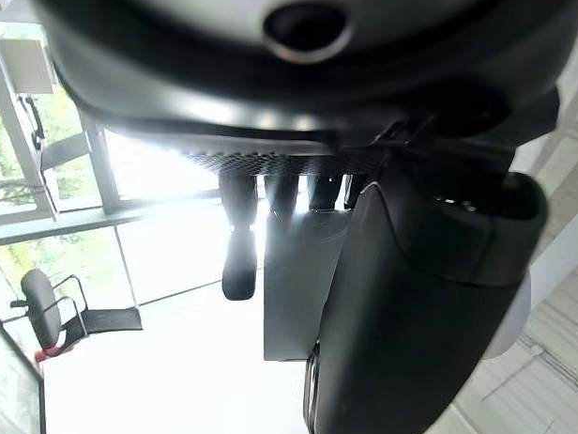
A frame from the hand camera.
**Question:** Is the spot at pixel [274, 304] farther from the camera than the spot at pixel [362, 221]?
**Answer:** yep

**Question:** What distance separates the spot at pixel [235, 159] from the camera (metres)?
**Answer:** about 0.075 metres

**Question:** So how far is the spot at pixel [351, 280] from the spot at pixel [274, 304] (metres)?
**Answer:** about 0.049 metres

**Question:** At what distance from the camera does the spot at pixel [351, 280] appear (metres)?
**Answer:** about 0.071 metres

**Question:** Which one is farther, camera-wise: the spot at pixel [47, 143] or the spot at pixel [437, 399]?
**Answer:** the spot at pixel [47, 143]

